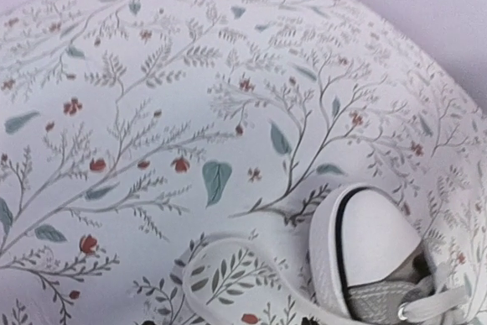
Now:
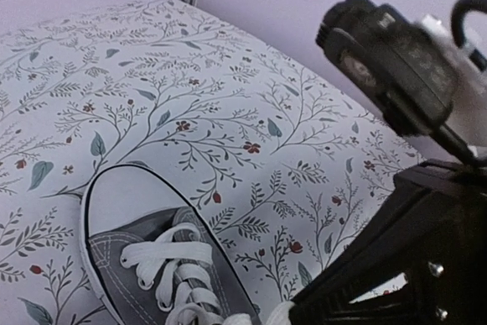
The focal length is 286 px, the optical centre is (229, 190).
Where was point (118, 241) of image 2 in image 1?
[395, 293]
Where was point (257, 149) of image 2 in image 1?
[421, 151]
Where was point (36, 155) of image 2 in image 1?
[200, 152]
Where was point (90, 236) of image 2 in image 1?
[354, 285]
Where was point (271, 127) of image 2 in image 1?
[423, 124]
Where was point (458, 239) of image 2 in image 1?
moved
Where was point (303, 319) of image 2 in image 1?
moved
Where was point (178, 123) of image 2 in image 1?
[351, 115]
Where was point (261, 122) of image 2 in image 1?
[414, 117]
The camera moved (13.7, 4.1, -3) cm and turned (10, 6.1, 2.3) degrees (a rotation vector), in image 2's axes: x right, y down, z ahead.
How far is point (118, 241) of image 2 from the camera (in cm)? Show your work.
Match in image 1: (395, 293)
Lens distortion: too large to triangulate
Depth ~ 15.2 cm
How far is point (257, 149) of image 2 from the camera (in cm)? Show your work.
Match in image 1: (421, 151)
Lens distortion: too large to triangulate
Depth ~ 29.7 cm
